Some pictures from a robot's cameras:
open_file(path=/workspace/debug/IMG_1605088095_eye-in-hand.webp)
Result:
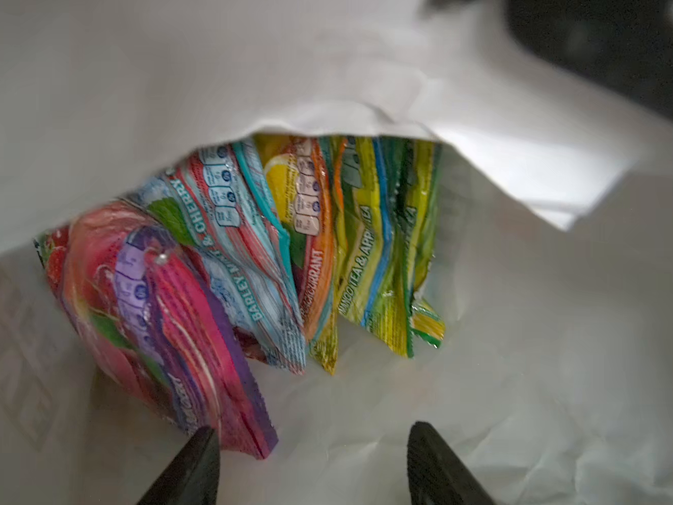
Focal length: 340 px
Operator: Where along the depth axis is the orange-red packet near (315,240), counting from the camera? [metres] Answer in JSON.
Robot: {"answer_m": 0.169}
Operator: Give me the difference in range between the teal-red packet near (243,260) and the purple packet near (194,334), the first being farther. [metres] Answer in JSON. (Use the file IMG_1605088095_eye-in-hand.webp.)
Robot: {"answer_m": 0.021}
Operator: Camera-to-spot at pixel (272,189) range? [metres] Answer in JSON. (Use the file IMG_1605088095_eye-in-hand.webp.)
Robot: {"answer_m": 0.150}
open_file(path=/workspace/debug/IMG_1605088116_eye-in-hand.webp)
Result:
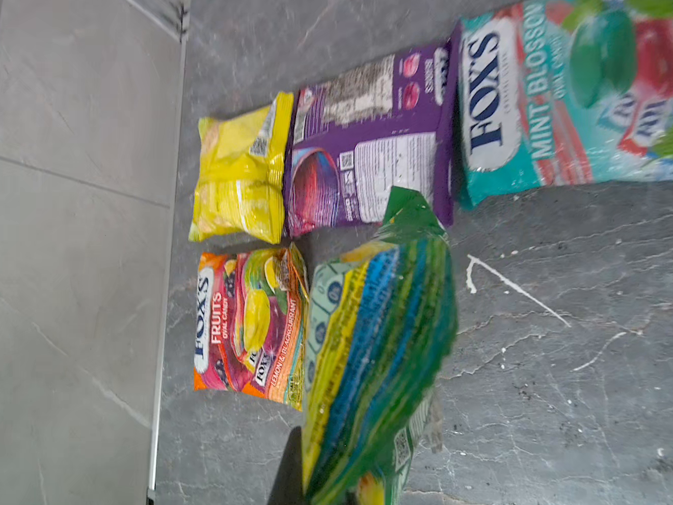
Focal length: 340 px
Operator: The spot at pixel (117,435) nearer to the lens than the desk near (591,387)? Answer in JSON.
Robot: {"answer": false}
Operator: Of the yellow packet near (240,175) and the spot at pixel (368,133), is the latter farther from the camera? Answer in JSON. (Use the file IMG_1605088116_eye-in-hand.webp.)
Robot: {"answer": false}
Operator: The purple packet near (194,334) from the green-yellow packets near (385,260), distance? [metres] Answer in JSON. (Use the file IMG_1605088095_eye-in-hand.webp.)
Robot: {"answer_m": 0.103}
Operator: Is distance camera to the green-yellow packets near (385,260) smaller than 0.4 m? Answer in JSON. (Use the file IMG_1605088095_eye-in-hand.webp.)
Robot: {"answer": true}
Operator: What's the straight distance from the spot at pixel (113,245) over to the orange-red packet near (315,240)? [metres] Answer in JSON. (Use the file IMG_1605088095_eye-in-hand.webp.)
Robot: {"answer_m": 0.088}
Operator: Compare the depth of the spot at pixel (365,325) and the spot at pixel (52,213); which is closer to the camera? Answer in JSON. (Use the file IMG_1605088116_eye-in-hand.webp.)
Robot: {"answer": "spot at pixel (365,325)"}
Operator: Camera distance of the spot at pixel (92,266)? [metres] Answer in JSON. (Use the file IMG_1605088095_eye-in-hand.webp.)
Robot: {"answer_m": 0.136}
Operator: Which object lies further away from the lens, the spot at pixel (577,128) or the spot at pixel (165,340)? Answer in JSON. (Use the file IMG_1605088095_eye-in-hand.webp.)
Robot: {"answer": "spot at pixel (165,340)"}
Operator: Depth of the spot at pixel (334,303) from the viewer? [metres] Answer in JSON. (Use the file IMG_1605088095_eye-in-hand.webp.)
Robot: {"answer_m": 0.201}
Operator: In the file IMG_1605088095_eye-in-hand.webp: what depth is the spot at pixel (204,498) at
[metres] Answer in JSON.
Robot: {"answer_m": 0.084}
